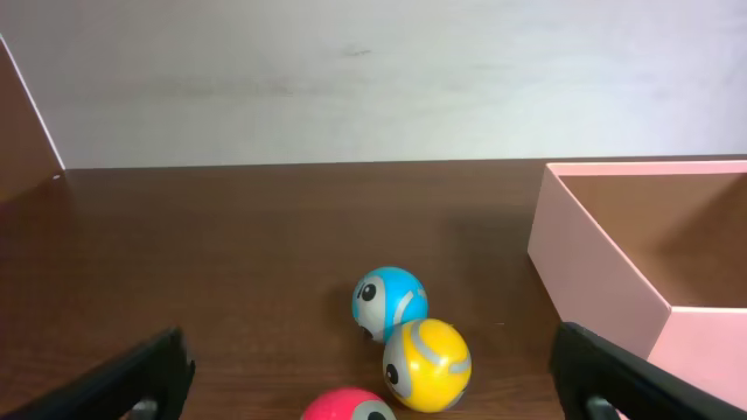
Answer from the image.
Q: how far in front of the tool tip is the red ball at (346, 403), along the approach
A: Roughly 6.6cm.
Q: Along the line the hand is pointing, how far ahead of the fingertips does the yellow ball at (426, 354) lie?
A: 9.9cm ahead.
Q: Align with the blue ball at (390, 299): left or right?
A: Looks like right.
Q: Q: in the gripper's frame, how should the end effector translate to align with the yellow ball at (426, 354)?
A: 3.2cm right and 10.8cm down, roughly.
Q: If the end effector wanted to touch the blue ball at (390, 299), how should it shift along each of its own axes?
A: Go 1.2cm right, 10.7cm down and 14.9cm forward.
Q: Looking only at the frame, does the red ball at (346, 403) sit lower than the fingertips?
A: Yes.
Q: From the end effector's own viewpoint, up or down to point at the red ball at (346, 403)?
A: Down in the wrist-cam view.
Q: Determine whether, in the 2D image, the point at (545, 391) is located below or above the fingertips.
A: In the 2D image, the point at (545, 391) is below the fingertips.
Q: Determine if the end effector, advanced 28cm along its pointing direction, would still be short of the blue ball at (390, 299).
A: no
